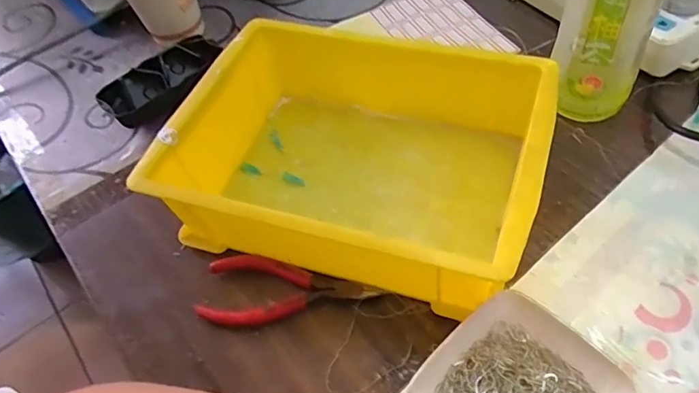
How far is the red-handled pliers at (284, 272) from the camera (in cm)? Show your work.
Edge pixels: (194, 310), (386, 292)
Actual size across the line of sight ~ 12.8 cm
Size in pixels = sqrt((386 - 194)**2 + (310 - 292)**2) = 193 px
Focal length ~ 510 px
Depth = focal length * actual size / size in pixels = 510 * 12.8 / 193 = 33.8 cm
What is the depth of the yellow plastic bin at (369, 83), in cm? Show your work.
Edge pixels: (148, 145), (525, 249)
Actual size across the line of sight ~ 28.2 cm
Size in pixels = sqrt((525 - 148)**2 + (249 - 145)**2) = 391 px
Depth = focal length * actual size / size in pixels = 510 * 28.2 / 391 = 36.8 cm
